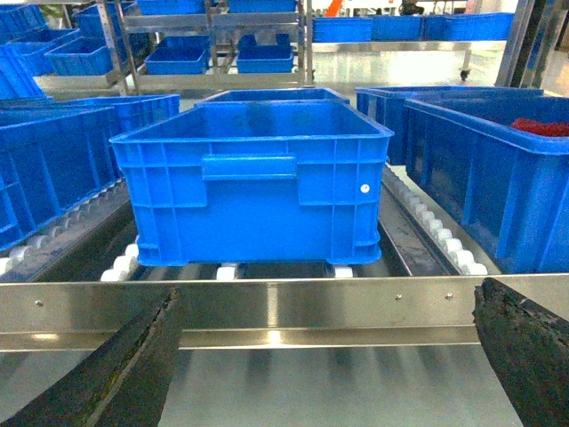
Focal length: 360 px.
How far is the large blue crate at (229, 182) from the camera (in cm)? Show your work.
Physical size ≈ 29.1 cm
Opposite edges: (127, 183), (380, 182)
Size in pixels = sqrt((380 - 127)^2 + (183 - 182)^2) = 253 px
Distance from the camera = focal length * physical size / size in pixels = 360 * 29.1 / 253 = 41.4 cm
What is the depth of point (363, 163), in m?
0.394
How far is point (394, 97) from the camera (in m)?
0.819
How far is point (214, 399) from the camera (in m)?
0.662
